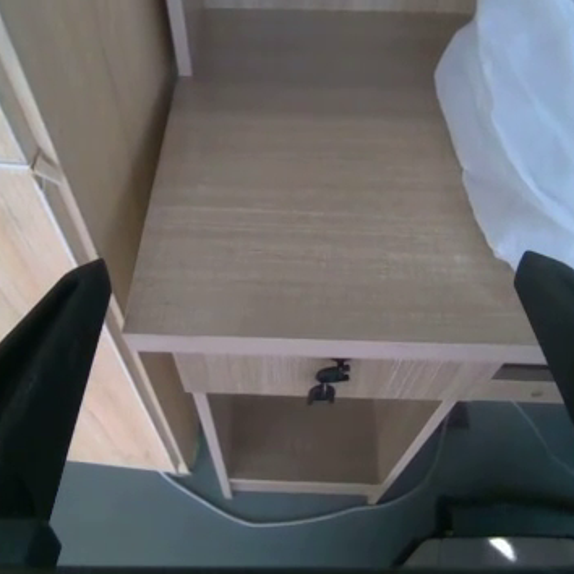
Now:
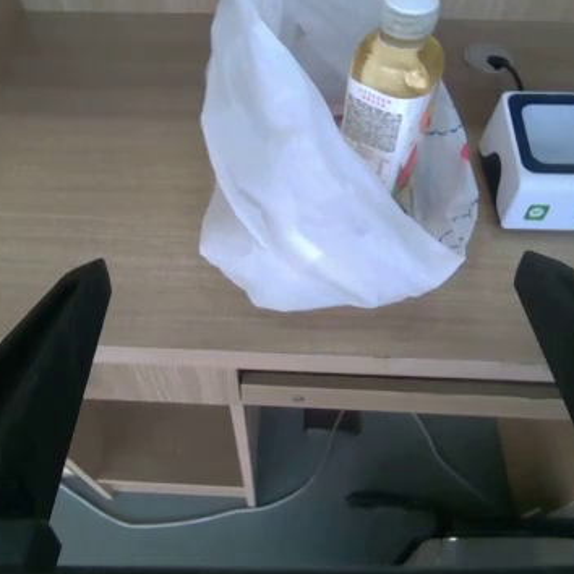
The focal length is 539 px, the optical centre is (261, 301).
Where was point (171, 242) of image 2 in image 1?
[438, 240]
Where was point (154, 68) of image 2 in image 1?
[355, 66]
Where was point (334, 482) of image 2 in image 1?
[451, 479]
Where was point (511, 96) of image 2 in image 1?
out of view
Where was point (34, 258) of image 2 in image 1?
[308, 256]
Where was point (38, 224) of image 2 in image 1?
[298, 222]
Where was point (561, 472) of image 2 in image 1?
out of view
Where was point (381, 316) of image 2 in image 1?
out of view
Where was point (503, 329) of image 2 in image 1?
out of view
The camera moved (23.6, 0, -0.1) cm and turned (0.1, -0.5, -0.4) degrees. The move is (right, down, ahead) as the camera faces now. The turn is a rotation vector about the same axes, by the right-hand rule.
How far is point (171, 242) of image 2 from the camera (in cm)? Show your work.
In image 1: (438, 240)
Lens distortion: small
Corrected for the turn = (438, 240) rotated by (-0.1, 0.5, 0.4) degrees = (444, 242)
Parallax in x = 444 - 171 = 273 px
Pixels from centre = 444 - 261 = 183 px
Depth = (focal length * move right - pixels from centre * move ahead) / parallax = (539 * 23.6 - 183 * (-0.1)) / 273 = (12720.4 - (-18.3)) / 273 = 12738.7 / 273 = 46.7 cm
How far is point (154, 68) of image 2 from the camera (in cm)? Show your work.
In image 1: (355, 66)
Lens distortion: small
Corrected for the turn = (355, 66) rotated by (-0.1, 0.5, 0.4) degrees = (361, 67)
Parallax in x = 361 - 154 = 207 px
Pixels from centre = 361 - 261 = 100 px
Depth = (focal length * move right - pixels from centre * move ahead) / parallax = (539 * 23.6 - 100 * (-0.1)) / 207 = (12720.4 - (-10)) / 207 = 12730.4 / 207 = 61.5 cm
